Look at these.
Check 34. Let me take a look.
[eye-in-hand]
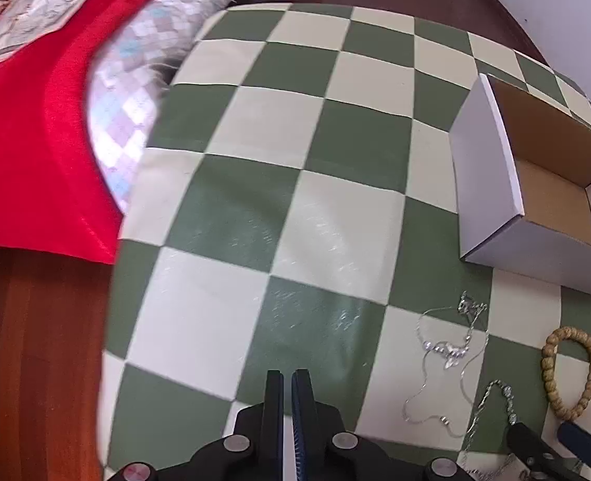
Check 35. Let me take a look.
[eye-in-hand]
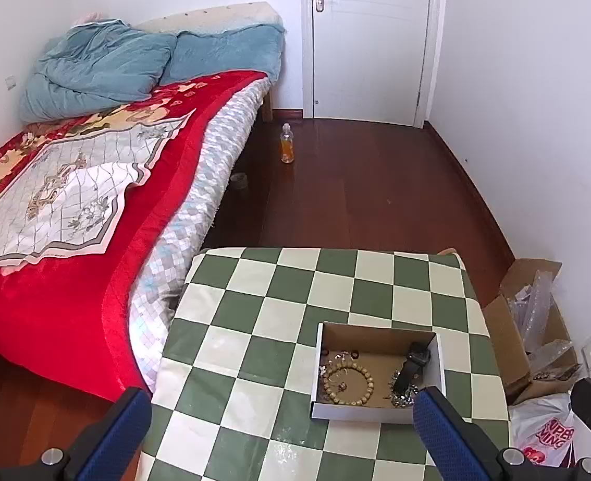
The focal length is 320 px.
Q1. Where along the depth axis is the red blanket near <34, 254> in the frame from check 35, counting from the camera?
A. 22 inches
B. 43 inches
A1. A

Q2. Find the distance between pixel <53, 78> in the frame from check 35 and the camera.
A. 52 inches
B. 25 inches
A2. A

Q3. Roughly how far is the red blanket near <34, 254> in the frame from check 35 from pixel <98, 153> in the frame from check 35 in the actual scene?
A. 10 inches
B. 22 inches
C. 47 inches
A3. B

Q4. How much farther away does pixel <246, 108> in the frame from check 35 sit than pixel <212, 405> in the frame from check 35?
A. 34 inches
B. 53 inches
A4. A

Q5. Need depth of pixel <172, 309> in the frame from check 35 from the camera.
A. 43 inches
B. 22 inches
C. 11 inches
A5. B

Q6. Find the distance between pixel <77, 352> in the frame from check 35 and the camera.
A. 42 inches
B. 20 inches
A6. B

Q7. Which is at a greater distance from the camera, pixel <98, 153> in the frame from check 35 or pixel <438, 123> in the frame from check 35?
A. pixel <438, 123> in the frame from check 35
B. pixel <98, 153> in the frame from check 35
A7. A

